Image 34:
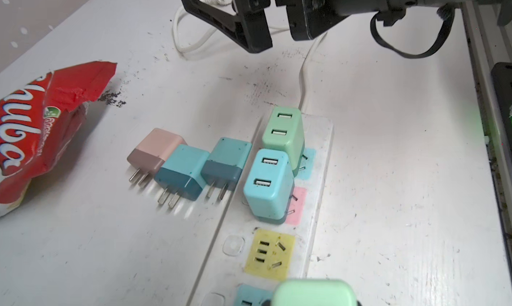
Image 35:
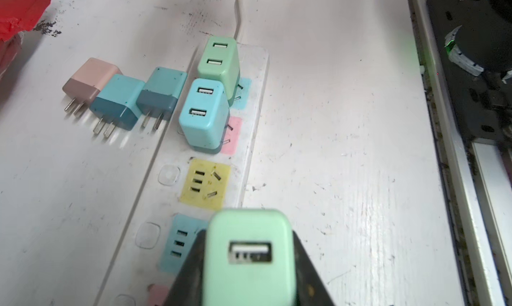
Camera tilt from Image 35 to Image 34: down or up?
Up.

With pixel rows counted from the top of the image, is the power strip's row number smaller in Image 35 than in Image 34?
Yes.

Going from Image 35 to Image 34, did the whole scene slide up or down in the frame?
Down.

